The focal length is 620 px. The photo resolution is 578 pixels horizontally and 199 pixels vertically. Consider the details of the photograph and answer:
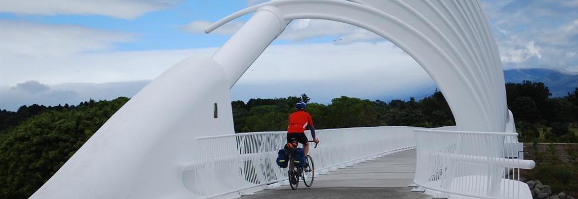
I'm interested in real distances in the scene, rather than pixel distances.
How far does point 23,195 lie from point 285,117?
1111 inches

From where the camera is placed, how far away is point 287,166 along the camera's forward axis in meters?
13.0

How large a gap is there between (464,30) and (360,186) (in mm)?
8589

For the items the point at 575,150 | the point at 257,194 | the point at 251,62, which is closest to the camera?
the point at 257,194

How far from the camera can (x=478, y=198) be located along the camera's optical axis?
34.6 ft

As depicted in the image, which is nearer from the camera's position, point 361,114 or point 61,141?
point 61,141

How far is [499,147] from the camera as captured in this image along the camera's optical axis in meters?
10.5

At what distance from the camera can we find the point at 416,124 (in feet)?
213

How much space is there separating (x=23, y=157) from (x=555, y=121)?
179 feet

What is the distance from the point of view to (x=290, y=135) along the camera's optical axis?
1293 cm

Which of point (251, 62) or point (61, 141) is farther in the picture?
point (61, 141)

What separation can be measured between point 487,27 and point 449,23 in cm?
627

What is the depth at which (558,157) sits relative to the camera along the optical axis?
1535 inches

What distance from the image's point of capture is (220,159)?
11710 millimetres

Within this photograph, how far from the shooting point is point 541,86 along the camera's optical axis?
77.0m

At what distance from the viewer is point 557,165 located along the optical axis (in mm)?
34069

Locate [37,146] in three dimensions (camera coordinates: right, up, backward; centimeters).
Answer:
(-1808, -341, -4440)

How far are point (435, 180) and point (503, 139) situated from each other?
175cm

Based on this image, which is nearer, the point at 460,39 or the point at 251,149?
the point at 251,149

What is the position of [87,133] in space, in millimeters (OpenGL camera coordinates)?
(-14241, -2394, -43775)

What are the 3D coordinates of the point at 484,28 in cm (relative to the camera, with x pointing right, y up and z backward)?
(744, 272, -2355)

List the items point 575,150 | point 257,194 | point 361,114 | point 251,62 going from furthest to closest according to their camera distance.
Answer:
1. point 361,114
2. point 575,150
3. point 251,62
4. point 257,194

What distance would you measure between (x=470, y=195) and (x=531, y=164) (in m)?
1.24
